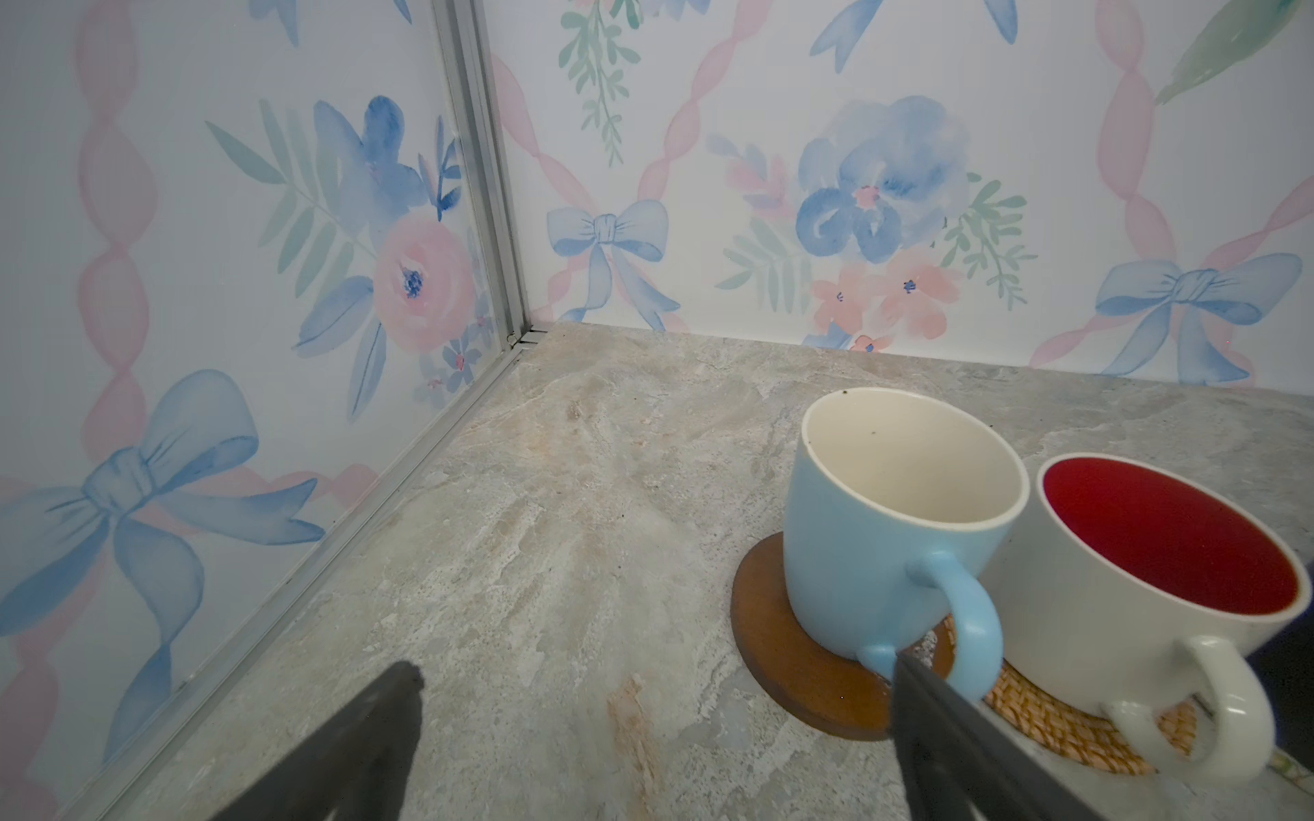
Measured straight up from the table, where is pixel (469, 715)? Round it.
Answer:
0 inches
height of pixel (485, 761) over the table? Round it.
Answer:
0 inches
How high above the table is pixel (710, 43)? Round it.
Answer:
10 inches
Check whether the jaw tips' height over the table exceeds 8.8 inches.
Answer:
no
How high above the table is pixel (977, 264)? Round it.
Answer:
3 inches
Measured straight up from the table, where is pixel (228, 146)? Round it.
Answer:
8 inches
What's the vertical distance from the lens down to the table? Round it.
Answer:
9 inches
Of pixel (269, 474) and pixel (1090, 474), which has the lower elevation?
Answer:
pixel (269, 474)
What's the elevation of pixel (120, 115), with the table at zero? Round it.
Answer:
9 inches
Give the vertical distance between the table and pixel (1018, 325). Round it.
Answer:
1 inch
